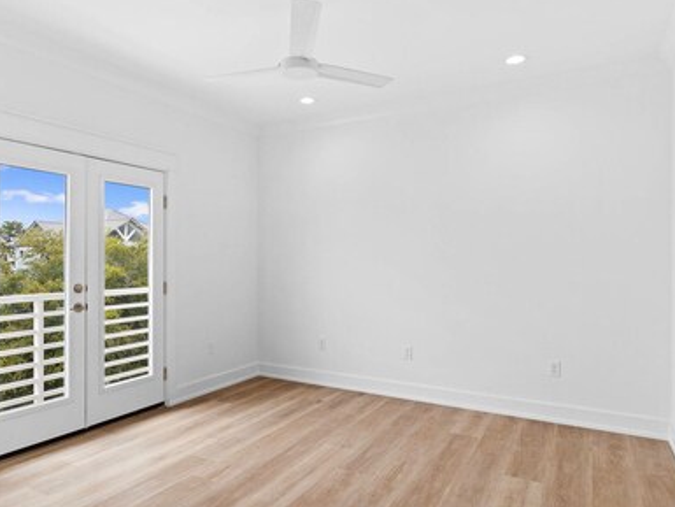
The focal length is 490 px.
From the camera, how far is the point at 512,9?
300 centimetres

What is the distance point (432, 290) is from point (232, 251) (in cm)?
206

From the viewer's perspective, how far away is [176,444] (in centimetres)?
332

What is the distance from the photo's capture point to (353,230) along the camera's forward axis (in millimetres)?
4904

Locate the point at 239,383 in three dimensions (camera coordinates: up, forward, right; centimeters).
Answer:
(-135, 498, -103)

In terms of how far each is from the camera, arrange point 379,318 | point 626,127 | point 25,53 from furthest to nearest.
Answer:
point 379,318 > point 626,127 > point 25,53

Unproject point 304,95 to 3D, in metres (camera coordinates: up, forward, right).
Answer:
(1.41, 4.42, -0.32)

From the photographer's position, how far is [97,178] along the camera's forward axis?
3574 millimetres

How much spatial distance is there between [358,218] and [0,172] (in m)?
3.03

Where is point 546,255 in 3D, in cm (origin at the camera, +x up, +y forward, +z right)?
(-2, 410, 167)

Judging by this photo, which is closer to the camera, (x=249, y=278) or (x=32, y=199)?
(x=32, y=199)

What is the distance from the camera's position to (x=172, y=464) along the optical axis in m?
3.01

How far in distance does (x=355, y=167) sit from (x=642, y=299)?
8.68ft

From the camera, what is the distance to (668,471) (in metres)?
3.11

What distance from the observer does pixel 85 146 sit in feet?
11.4

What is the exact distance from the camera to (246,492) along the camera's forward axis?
2.69m

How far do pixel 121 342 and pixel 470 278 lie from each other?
9.81 ft

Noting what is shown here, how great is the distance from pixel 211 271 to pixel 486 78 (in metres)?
2.99

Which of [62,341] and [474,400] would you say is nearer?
[62,341]

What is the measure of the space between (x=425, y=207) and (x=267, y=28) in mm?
2160

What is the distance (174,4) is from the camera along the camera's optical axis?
2.81 metres

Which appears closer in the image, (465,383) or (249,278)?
(465,383)

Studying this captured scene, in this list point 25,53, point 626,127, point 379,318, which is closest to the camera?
point 25,53
